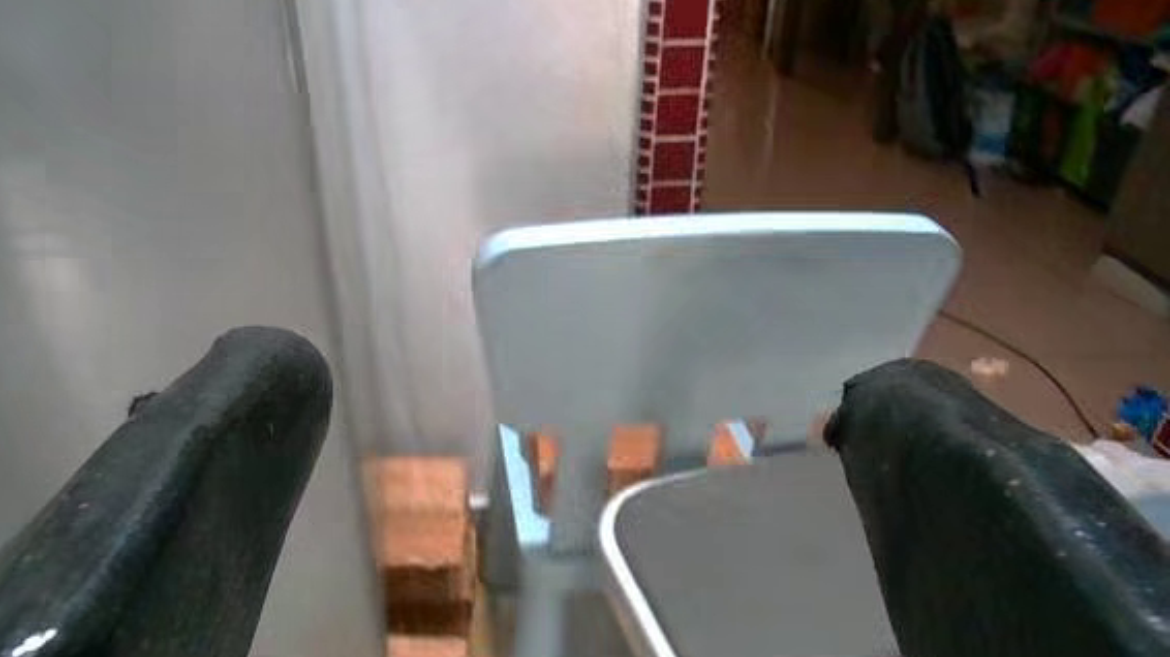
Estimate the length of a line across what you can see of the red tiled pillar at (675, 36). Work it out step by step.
Physical span ≈ 6.9 cm
Edge pixels: (645, 34), (713, 40)
Span in the image = √((713 − 645)² + (40 − 34)²) = 68 px
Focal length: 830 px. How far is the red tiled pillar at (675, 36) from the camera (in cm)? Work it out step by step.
Depth = focal length × physical span / span in the image = 830 × 6.9 / 68 = 84.2 cm
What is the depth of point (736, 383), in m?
0.680
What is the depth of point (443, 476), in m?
1.023
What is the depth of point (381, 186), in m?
0.921
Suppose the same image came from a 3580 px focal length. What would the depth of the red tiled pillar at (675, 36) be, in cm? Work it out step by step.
Depth = focal length × physical span / span in the image = 3580 × 6.9 / 68 = 363.3 cm
